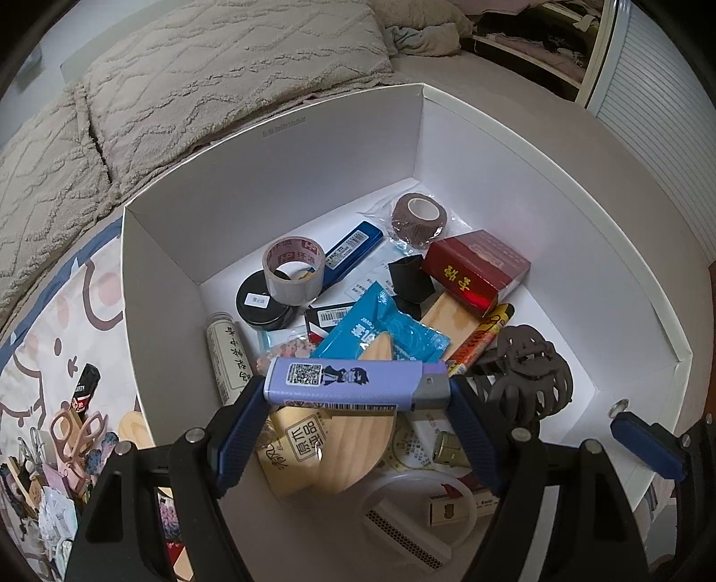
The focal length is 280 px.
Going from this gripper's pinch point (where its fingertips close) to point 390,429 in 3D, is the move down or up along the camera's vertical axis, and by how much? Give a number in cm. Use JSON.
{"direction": "down", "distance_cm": 2.4}

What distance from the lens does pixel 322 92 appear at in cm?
42.7

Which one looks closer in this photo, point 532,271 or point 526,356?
point 526,356

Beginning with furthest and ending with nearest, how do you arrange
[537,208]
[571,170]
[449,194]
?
[571,170] > [449,194] > [537,208]

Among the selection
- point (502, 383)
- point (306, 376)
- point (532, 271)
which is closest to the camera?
point (306, 376)

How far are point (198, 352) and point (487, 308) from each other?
187 millimetres

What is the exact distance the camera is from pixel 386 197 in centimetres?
26.4

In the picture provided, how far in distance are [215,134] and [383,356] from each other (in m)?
0.492

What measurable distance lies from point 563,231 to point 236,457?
228mm

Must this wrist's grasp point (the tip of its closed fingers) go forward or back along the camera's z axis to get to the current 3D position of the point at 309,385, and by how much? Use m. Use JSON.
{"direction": "back", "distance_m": 0.027}

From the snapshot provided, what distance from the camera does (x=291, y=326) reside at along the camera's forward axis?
20.1 cm

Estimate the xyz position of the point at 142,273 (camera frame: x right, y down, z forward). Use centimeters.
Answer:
(-12.5, -2.0, 12.6)

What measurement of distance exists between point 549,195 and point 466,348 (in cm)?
12.5

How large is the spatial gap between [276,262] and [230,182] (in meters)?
0.071

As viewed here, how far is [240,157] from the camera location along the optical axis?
0.161 m

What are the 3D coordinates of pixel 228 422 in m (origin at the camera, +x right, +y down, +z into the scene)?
(-0.041, 0.038, 0.077)

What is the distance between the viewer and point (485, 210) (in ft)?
0.704

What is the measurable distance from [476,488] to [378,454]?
0.086 meters

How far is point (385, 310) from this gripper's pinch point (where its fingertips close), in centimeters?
5.5

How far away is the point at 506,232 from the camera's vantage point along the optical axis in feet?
0.677

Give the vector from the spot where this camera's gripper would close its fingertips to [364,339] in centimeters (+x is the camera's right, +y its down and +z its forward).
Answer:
(0.5, -1.6, 3.1)

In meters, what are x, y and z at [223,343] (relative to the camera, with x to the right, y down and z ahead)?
(-0.090, 0.025, 0.172)

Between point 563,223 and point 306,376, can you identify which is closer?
point 306,376

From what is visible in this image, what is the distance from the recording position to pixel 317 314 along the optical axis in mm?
180

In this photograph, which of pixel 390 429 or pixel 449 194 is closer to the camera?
pixel 390 429

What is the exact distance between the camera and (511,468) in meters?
0.058

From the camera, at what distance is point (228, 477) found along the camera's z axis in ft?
0.206
